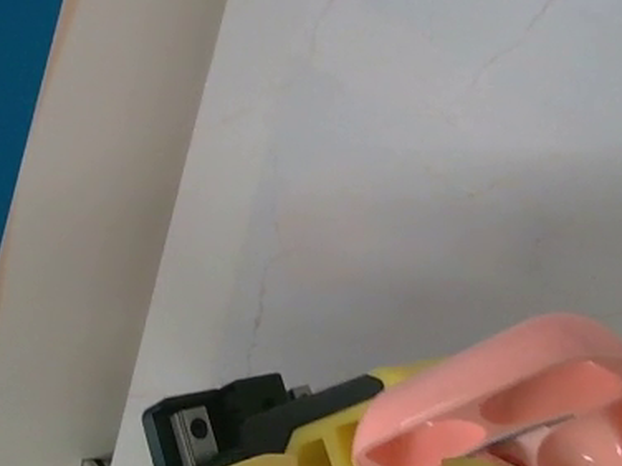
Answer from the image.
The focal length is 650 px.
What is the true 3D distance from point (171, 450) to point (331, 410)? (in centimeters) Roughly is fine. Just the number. 6
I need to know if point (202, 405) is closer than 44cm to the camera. yes
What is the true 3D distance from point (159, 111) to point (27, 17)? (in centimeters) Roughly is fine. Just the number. 15
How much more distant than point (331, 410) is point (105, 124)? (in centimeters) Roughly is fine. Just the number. 51
